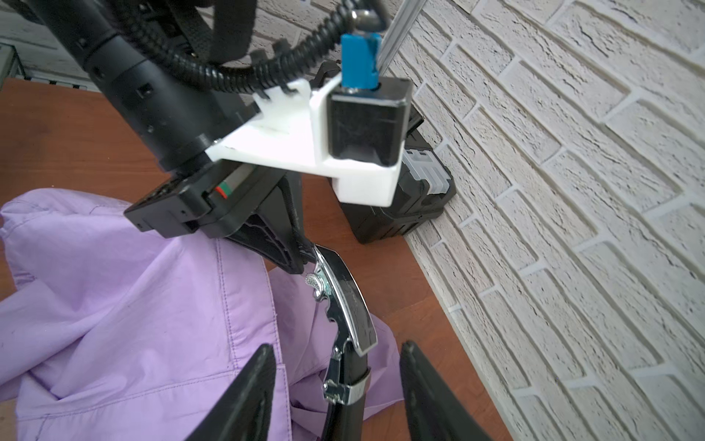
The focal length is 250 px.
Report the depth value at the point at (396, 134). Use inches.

approx. 4 in

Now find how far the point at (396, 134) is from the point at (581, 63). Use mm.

approx. 489 mm

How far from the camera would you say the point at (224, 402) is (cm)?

approx. 6 cm

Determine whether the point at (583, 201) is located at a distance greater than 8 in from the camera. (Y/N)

Y

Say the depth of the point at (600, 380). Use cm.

approx. 39 cm

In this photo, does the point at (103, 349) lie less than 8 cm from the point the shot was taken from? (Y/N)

N

